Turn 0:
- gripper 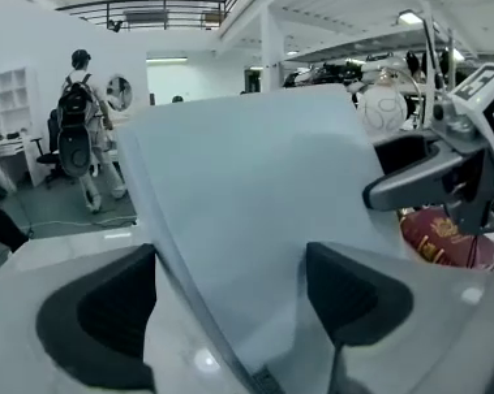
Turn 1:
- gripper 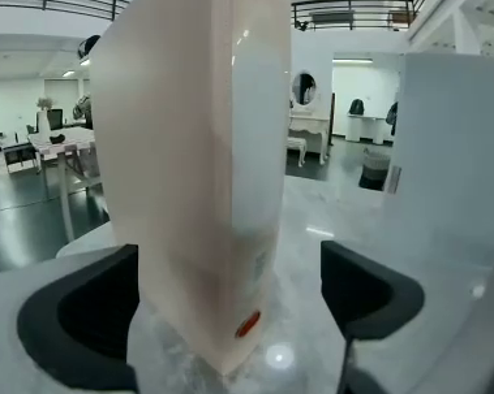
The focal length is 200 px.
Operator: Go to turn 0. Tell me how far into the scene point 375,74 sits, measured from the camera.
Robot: Roughly 1.17 metres.
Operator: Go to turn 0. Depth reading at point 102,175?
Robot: Roughly 2.63 metres.
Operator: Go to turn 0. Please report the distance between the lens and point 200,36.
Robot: Roughly 3.54 metres.
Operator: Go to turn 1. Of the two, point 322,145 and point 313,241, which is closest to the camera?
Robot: Point 313,241.
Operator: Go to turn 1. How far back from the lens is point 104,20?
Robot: Roughly 2.29 metres.
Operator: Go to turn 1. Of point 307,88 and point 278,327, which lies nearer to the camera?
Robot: Point 278,327.
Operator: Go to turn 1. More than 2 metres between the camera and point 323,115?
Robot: Yes.
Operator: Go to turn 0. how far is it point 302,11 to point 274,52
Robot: Roughly 1.31 metres.
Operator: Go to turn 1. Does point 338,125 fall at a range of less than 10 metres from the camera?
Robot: Yes.
